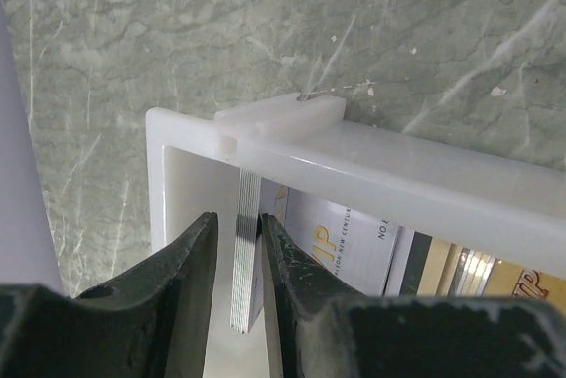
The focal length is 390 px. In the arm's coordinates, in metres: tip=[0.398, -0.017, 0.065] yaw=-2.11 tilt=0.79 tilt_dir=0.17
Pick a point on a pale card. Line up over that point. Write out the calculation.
Pale card: at (336, 243)
Going straight down, the gripper lands at: (258, 223)
Error right in the image ≈ 0.018 m
Error up in the image ≈ -0.017 m
Image right, in the arm's axes = (cos(yaw), sin(yaw)) = (cos(-2.11), sin(-2.11)) = (-0.513, -0.858)
Image up, in the arm's axes = (-sin(yaw), cos(yaw)) = (0.858, -0.513)
Move = error right · image right + error up · image up = 0.018 · (-0.513, -0.858) + (-0.017) · (0.858, -0.513) = (-0.024, -0.007) m
Goal = tip + move = (0.398, -0.017) + (-0.024, -0.007) = (0.374, -0.024) m
Distance to move = √((-0.024)² + (-0.007)²) = 0.025 m
Lined up before moving (within 0.02 m)? 0.025 ≥ 0.02, so no
